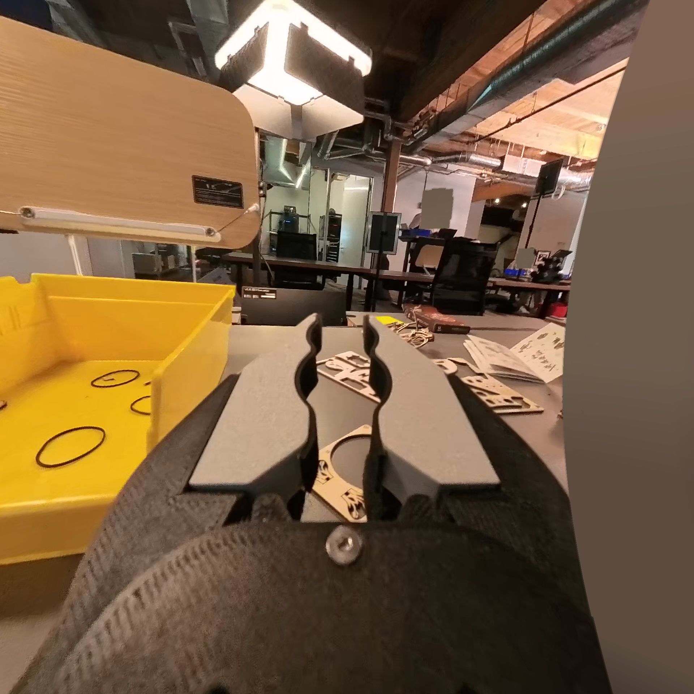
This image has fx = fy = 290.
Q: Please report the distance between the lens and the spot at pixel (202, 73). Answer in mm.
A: about 3571 mm
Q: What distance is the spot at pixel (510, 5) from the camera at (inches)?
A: about 97.0 in
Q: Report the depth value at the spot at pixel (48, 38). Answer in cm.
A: about 34.9 cm
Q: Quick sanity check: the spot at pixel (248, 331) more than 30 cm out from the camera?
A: yes
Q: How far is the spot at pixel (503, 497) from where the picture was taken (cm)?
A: about 6.2 cm
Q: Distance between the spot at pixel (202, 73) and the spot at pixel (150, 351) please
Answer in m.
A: about 4.889 m
